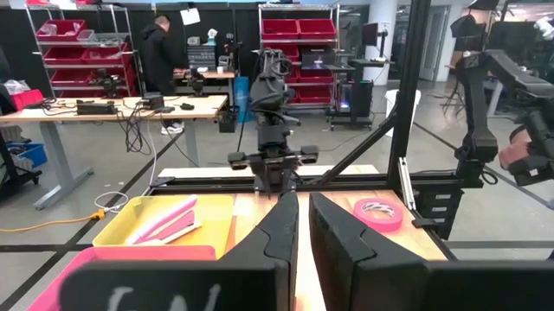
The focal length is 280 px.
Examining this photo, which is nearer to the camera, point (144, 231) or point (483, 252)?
point (144, 231)

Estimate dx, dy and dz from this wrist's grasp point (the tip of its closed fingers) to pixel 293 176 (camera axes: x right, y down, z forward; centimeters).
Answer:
(3.2, 3.8, 76.3)

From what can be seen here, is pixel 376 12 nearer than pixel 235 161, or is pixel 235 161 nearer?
pixel 235 161

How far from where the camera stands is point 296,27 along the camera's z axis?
12.101ft

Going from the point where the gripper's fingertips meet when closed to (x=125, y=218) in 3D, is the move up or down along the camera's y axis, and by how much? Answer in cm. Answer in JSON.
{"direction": "down", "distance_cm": 12.3}

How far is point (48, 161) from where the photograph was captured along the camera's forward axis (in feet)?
10.07

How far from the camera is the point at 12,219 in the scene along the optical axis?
2.17 m

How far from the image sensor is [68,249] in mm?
1879

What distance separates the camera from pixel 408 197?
0.77 m

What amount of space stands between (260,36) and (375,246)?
13.732 feet

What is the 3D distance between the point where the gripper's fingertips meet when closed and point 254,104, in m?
0.45

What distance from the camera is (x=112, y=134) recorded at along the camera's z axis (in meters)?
3.97

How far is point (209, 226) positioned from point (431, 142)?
3476mm

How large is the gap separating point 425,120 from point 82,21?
198.78 inches

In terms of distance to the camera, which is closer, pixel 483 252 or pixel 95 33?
pixel 483 252

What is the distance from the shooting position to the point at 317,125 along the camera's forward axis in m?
4.14

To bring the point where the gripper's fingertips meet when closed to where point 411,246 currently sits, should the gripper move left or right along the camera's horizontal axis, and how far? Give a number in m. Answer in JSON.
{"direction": "right", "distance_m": 0.284}

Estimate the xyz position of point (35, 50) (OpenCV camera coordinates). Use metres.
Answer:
(-3.291, -1.459, 3.749)

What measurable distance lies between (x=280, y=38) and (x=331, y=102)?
44.47 inches

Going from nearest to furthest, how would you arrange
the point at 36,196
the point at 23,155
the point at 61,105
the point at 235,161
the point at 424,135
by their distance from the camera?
the point at 235,161 < the point at 61,105 < the point at 36,196 < the point at 23,155 < the point at 424,135

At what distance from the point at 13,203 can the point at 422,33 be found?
126.54 inches

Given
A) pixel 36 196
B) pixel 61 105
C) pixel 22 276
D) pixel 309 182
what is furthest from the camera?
pixel 36 196

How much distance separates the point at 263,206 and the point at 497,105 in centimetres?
523.6

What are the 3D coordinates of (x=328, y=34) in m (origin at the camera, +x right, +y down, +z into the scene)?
(0.642, -1.613, 3.647)

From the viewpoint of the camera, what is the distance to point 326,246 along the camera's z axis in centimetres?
7.9

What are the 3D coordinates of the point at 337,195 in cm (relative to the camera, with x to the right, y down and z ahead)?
(16.9, 11.0, 81.9)

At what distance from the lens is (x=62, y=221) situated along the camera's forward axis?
85.19 inches
